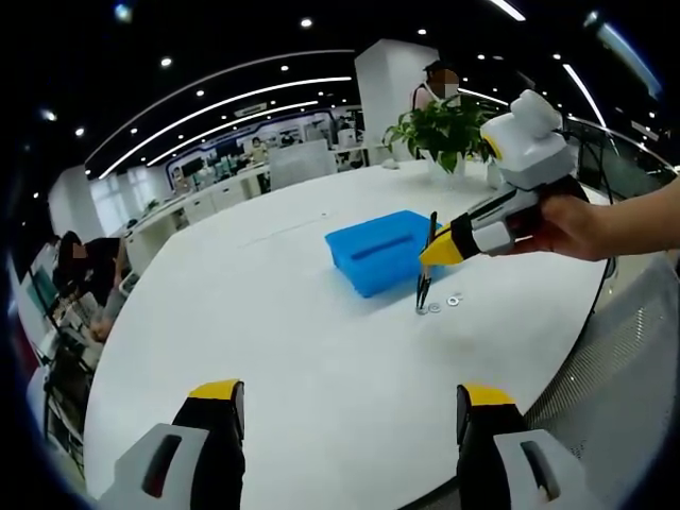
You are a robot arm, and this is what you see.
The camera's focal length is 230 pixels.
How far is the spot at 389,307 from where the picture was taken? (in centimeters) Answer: 28.5 centimetres
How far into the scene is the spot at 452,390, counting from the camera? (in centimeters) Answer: 17.9 centimetres
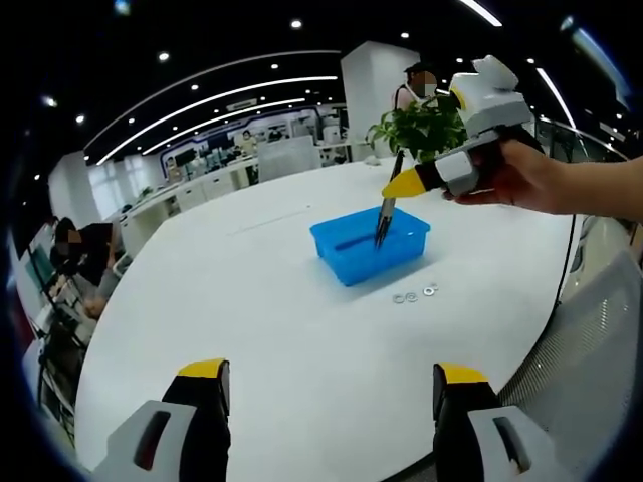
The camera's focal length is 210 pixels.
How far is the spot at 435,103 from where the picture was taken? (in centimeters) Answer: 51.7 centimetres
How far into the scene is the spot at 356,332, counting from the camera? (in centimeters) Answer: 23.9 centimetres
